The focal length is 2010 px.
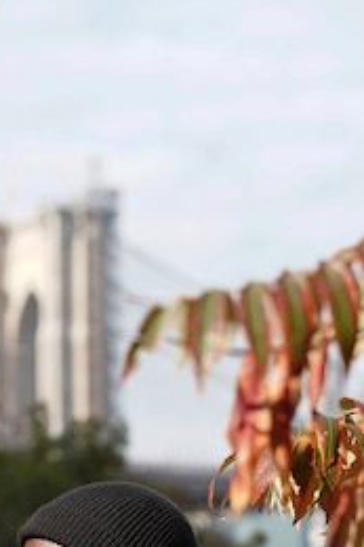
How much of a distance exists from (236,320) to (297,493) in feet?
2.76

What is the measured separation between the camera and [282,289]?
1.64m

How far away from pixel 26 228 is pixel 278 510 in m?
57.9

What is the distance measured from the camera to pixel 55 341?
5666 centimetres

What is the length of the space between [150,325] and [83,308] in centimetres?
5545

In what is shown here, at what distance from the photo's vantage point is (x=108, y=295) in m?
57.6

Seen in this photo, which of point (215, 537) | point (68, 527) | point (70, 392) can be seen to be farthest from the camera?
point (70, 392)

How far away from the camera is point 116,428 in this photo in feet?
75.0

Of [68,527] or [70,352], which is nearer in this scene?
[68,527]

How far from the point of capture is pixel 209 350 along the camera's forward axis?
160 centimetres

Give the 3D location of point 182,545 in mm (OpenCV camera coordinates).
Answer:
(0, 309, 2269)

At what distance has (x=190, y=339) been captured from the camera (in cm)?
159

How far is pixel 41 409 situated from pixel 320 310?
23.2 m

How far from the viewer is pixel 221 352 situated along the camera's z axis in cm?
158

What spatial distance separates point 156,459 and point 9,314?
9.84 meters

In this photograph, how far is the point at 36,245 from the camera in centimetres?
5919

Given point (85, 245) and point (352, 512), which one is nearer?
point (352, 512)

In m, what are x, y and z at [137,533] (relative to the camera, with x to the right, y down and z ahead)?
(-0.05, 0.29, 2.22)

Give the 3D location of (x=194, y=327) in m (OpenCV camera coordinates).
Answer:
(0.01, 0.04, 1.60)

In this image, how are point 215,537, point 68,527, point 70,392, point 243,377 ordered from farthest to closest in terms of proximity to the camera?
point 70,392, point 215,537, point 68,527, point 243,377

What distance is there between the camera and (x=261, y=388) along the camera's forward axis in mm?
1643

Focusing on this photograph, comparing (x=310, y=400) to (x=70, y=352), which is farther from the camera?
(x=70, y=352)

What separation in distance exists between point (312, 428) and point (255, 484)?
123 millimetres
